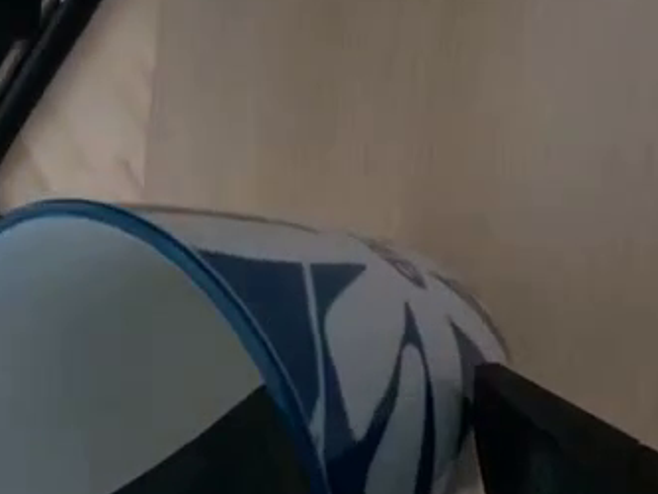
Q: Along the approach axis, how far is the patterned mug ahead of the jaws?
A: 0.6 inches
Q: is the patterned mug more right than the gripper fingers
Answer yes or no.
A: No
